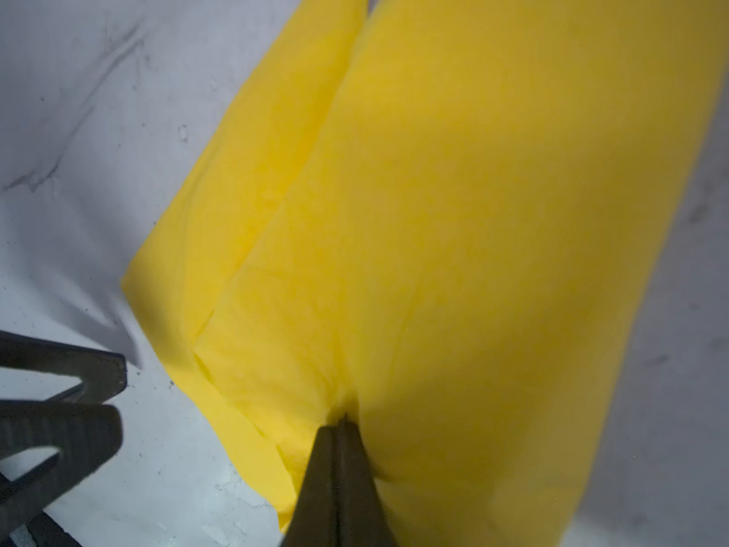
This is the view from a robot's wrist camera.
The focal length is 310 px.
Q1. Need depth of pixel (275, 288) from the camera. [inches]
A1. Roughly 3.2 inches from the viewpoint.

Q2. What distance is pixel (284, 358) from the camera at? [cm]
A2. Looks like 8.9 centimeters.

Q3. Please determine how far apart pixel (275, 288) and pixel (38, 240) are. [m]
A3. roughly 0.130 meters

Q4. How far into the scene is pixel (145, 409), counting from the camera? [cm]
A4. Estimated at 13.4 centimeters.

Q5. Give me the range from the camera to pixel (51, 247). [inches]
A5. Maybe 4.8 inches.

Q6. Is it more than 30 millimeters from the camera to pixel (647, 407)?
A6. Yes.

